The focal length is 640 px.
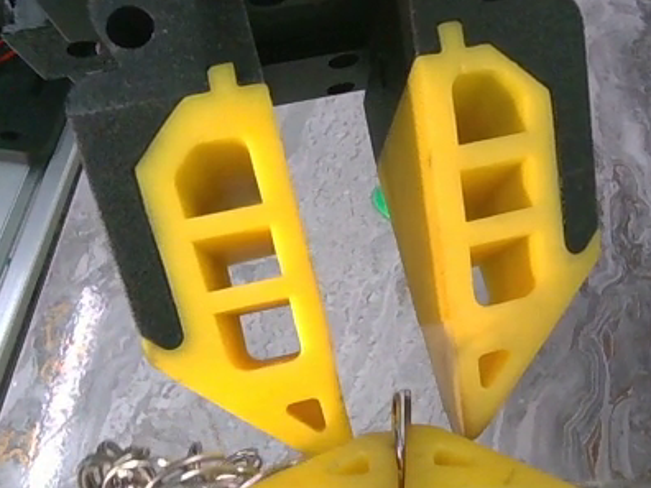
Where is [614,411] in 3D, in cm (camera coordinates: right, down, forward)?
(13.9, 8.1, 29.8)

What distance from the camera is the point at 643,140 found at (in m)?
0.378

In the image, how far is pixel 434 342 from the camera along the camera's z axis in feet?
0.364

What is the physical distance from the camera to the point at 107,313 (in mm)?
305

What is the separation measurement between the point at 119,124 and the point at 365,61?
61 millimetres

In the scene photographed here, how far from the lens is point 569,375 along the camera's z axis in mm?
305

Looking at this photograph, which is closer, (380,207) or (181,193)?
(181,193)

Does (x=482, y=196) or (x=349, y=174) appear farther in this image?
(x=349, y=174)

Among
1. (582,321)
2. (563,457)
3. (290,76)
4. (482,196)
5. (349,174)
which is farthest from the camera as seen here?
(349,174)

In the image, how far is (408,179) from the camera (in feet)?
0.355

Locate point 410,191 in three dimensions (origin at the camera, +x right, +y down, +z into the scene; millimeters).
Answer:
(15, -9, 108)

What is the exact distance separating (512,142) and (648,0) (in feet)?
1.437

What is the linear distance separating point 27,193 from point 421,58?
29.1cm

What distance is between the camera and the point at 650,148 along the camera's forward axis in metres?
0.376

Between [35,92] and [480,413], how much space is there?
32.2 cm

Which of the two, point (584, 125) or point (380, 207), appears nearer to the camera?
point (584, 125)

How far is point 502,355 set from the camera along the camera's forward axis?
10.0 cm

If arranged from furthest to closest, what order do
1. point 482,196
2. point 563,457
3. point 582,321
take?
point 582,321
point 563,457
point 482,196

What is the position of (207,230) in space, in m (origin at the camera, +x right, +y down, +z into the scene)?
(-0.016, -0.002, 0.091)

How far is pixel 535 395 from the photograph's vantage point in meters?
0.300

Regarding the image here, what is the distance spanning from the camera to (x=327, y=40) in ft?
0.414

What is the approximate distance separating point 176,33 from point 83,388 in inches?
9.20
